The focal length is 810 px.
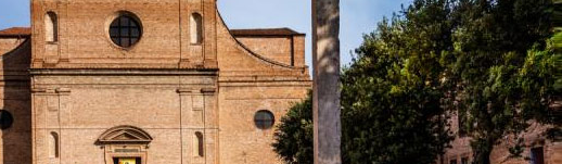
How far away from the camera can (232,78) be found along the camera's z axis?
168ft

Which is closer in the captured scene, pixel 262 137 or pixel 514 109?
pixel 514 109

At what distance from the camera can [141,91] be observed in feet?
158

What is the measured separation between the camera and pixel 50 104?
46.8m

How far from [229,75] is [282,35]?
10.8m

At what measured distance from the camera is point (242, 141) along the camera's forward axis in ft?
166

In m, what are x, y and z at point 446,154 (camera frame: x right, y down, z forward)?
(7.52, 3.35, 38.22)

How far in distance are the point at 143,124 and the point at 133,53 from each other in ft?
14.6

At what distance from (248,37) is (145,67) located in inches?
552

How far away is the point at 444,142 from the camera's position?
26.3 meters

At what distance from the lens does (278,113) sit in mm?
50798

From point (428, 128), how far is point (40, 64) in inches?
1116

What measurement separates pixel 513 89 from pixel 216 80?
119 feet

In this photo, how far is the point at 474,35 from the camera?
587 inches

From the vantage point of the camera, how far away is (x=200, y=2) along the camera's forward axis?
4990cm

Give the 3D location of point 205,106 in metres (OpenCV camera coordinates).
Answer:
(-4.56, 1.50, 48.50)

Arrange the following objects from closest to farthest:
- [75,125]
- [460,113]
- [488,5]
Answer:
1. [488,5]
2. [460,113]
3. [75,125]

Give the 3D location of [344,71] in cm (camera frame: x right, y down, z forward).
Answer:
(229, -40, 3016)

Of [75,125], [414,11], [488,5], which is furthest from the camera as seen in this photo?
[75,125]

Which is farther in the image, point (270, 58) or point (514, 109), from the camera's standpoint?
point (270, 58)

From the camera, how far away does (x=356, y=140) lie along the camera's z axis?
2834 centimetres

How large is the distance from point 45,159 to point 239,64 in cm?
1354
